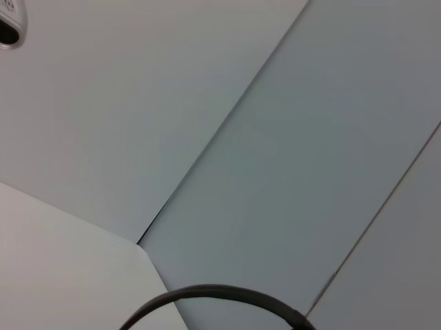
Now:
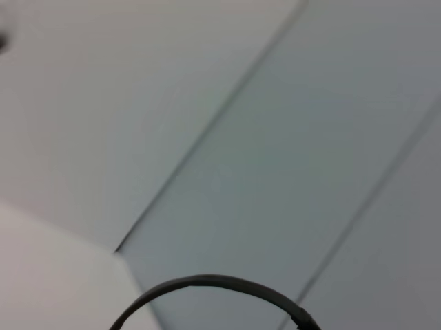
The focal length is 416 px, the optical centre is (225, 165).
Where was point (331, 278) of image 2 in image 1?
[352, 273]
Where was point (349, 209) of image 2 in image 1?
[372, 204]
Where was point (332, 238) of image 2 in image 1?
[354, 233]
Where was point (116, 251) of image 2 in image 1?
[138, 243]
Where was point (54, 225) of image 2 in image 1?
[78, 216]
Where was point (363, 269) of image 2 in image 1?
[386, 265]
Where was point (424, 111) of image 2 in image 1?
out of view
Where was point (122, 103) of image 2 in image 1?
[143, 96]
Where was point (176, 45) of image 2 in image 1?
[197, 38]
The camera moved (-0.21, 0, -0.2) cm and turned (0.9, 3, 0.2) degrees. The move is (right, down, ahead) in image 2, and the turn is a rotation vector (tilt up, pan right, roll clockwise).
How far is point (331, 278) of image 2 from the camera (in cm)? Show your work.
Match in image 1: (352, 273)
Lens distortion: small
With the camera's turn undone = (352, 273) rotated by (-0.9, -3, -0.2) degrees = (329, 278)
Parallax in x = 329 - 331 = -2 px, too small to triangulate
Depth by eye: about 49.6 cm
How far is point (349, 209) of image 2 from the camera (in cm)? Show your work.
Match in image 1: (372, 204)
Lens distortion: small
With the camera's turn undone = (372, 204) rotated by (-0.9, -3, -0.2) degrees = (348, 209)
Parallax in x = 348 - 349 = -1 px, too small to triangulate
Depth by eye: about 52.2 cm
